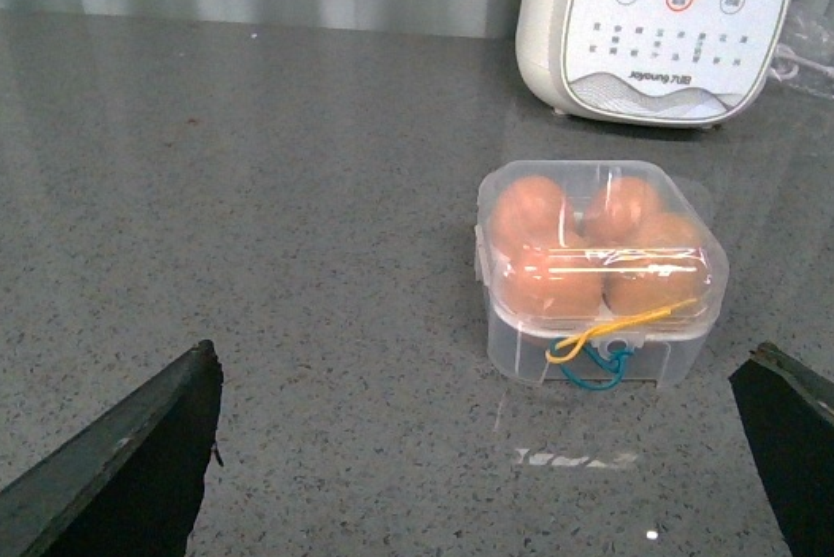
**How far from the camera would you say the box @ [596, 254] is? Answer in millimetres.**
262 millimetres

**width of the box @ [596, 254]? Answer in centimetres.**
10.5 centimetres

